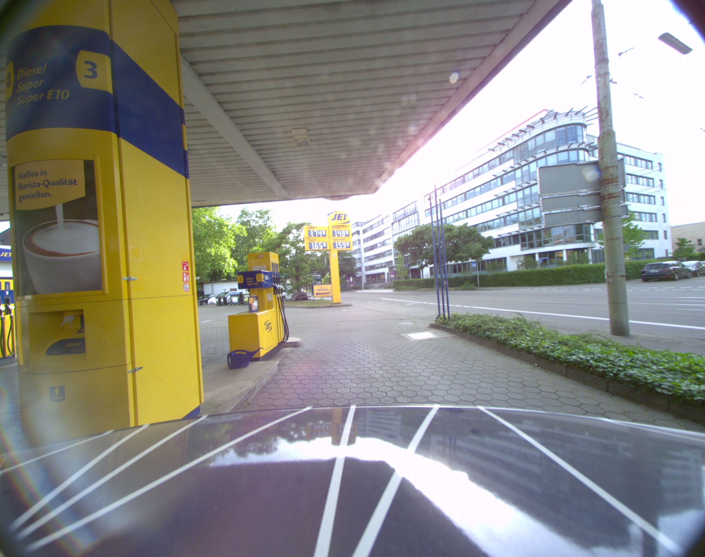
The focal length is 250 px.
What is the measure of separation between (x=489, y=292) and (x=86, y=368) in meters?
26.9

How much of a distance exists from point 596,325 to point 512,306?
5.26m

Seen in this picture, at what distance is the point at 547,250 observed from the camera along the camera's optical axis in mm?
32270

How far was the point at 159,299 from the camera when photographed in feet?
7.65

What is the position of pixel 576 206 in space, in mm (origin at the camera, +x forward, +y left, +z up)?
(6211, -5591, 1862)

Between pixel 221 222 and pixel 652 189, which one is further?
pixel 652 189

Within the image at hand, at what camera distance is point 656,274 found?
2080cm

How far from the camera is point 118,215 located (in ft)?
6.57

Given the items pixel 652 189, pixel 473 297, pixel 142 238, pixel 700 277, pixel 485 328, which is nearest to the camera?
pixel 142 238

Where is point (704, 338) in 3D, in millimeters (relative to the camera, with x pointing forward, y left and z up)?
(6146, -8709, -1421)

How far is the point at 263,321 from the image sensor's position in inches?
199

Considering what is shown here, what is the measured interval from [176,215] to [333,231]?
61.0ft

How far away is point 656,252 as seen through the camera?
1714 inches

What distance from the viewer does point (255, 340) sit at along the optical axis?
180 inches

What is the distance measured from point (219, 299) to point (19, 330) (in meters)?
28.4

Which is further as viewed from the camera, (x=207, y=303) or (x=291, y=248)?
(x=207, y=303)

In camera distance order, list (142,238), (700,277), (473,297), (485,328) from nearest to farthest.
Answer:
(142,238) → (485,328) → (473,297) → (700,277)

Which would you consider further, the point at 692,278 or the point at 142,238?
the point at 692,278

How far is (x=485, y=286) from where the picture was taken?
106 feet

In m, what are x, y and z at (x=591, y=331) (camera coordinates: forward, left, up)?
(7.72, -7.43, -1.55)

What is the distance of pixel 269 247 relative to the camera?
26.0 m

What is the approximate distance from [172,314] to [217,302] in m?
28.3

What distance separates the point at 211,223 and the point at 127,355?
42025 mm
